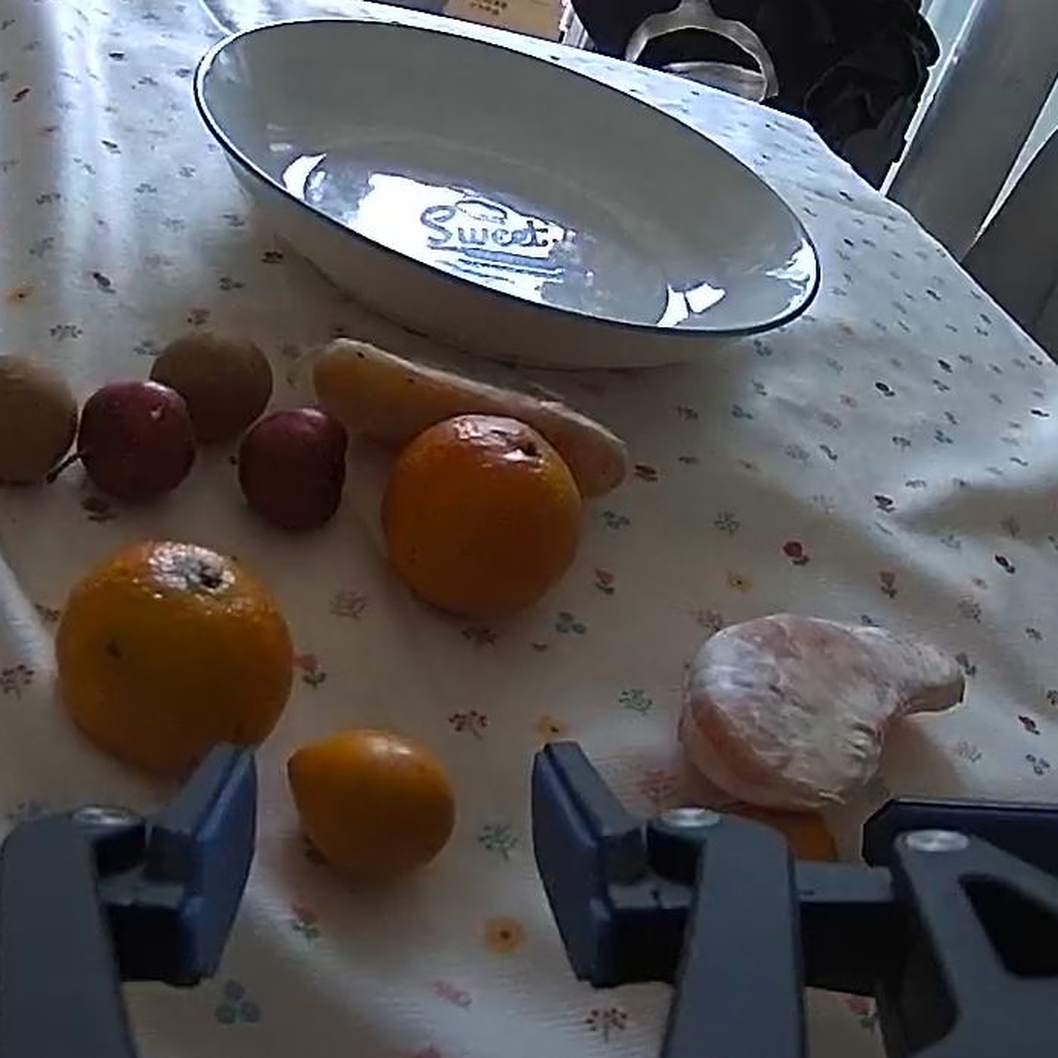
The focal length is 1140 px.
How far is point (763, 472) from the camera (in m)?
0.311
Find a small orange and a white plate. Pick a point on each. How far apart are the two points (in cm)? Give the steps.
Small orange: at (171, 641), depth ≈ 17.6 cm
White plate: at (501, 201), depth ≈ 39.3 cm
Difference across the image ≈ 14.7 cm
Depth difference = 39.3 − 17.6 = 21.7 cm
Distance = √(difference across the image² + depth difference²) = √(14.7² + 21.7²) = 26.2 cm
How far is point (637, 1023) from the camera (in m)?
0.177
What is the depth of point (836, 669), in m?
0.223
